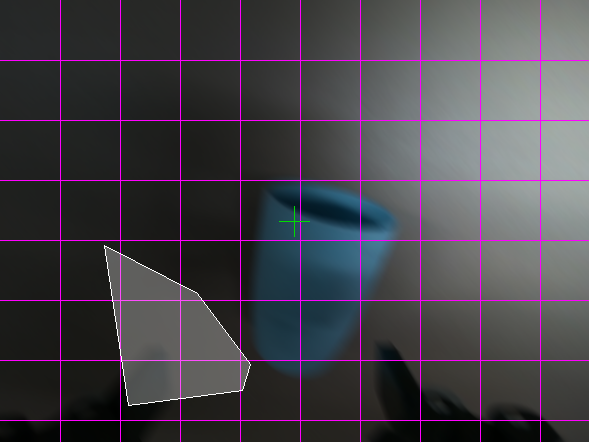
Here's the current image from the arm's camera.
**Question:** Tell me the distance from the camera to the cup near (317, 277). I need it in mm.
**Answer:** 182 mm

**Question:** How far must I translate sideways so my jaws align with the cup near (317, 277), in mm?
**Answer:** 22 mm to the right

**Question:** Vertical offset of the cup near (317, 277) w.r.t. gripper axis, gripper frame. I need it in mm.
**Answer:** 29 mm up

